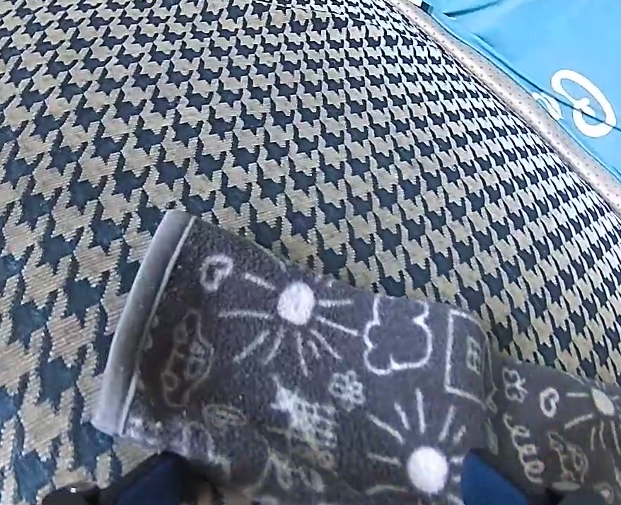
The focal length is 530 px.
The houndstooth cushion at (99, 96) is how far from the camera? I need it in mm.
250
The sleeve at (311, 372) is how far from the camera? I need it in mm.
186
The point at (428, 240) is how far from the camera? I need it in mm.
284
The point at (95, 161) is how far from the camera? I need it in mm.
221
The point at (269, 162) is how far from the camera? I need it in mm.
272
